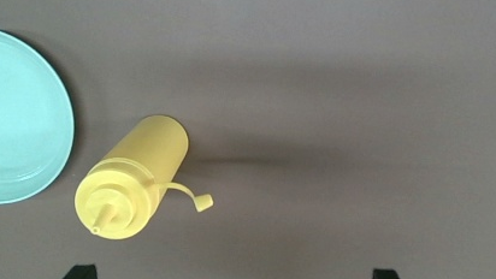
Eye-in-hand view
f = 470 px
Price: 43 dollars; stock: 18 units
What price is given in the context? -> 43 dollars
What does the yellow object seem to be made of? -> Plastic
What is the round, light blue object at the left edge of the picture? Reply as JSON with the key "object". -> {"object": "plate"}
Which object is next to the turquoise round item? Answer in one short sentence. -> A yellow squeeze bottle is next to it.
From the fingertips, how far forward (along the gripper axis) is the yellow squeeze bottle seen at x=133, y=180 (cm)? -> 20.1 centimeters
